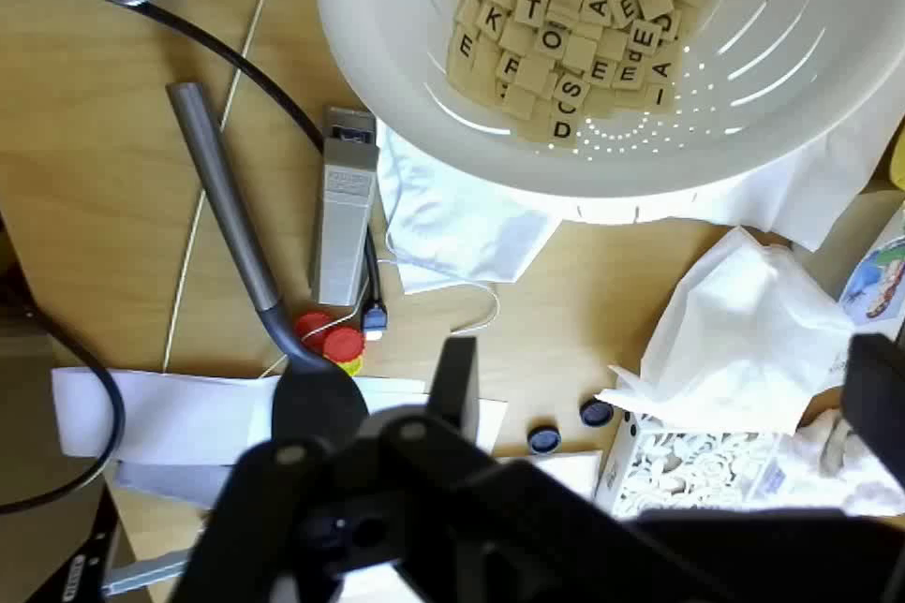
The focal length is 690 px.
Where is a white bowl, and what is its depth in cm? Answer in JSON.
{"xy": [813, 15], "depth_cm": 34.9}
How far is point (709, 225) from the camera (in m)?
0.55
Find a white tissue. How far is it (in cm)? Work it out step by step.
Pixel: (750, 336)
Endpoints: (680, 429), (803, 270)
Apparent size = sqrt((803 - 680)^2 + (429 - 270)^2) = 201 px
Actual size ≈ 16.9 cm
Distance = focal length * actual size / apparent size = 690 * 16.9 / 201 = 58.0 cm
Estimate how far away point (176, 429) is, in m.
0.54
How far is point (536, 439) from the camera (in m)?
0.64
